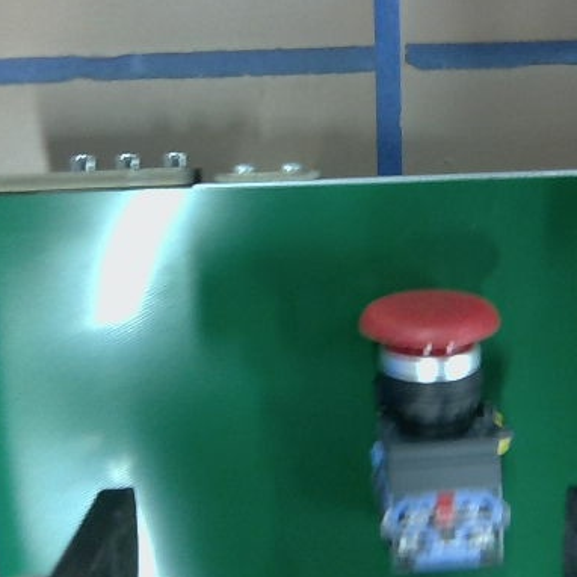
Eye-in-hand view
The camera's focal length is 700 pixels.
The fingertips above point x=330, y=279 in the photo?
No.
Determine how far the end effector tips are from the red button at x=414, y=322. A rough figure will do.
6 cm.
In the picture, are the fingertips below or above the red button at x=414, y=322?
Below.
